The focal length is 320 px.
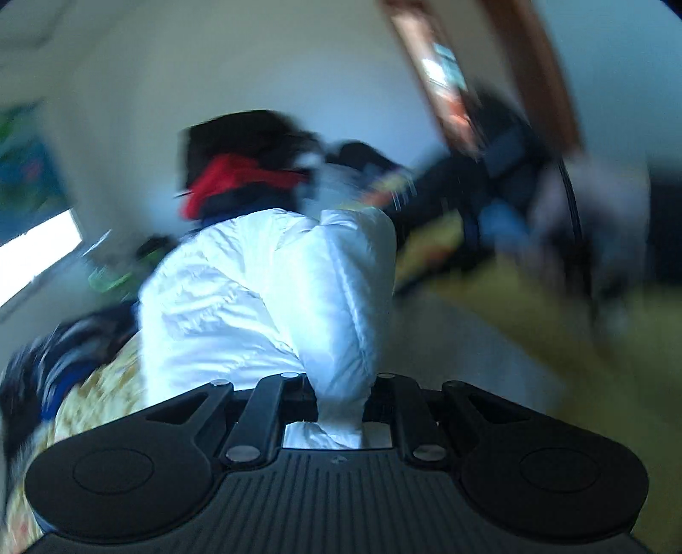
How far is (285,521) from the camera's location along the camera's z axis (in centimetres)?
4.1

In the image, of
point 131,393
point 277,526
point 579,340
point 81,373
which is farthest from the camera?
point 81,373

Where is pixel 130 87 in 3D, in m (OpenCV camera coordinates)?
(-1.684, -1.598, 1.814)

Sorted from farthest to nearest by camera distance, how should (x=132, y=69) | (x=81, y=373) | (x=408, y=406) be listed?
(x=132, y=69), (x=81, y=373), (x=408, y=406)

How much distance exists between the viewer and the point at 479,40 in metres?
2.314

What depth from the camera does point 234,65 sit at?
1747 mm

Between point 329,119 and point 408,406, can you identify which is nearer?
point 408,406

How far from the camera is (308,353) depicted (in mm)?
105

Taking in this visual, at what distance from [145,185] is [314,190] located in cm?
157.4

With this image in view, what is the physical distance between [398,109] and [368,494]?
2206 mm

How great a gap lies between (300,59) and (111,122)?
5.595 ft

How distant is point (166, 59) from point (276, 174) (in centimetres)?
148.9

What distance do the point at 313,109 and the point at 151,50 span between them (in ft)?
4.864

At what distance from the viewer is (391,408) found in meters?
0.089

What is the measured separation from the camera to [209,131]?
156.7cm

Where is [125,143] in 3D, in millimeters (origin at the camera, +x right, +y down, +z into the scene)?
(-1776, -1177, 2046)

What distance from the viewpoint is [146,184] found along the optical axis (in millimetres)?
2215

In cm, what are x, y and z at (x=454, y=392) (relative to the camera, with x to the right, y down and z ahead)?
(3.5, 3.2, 8.6)

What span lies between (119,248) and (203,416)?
241.3 centimetres

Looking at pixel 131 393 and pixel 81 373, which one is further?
pixel 81 373

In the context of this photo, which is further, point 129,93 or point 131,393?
point 129,93

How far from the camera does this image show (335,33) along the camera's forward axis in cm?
163.1

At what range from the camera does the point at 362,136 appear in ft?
6.425
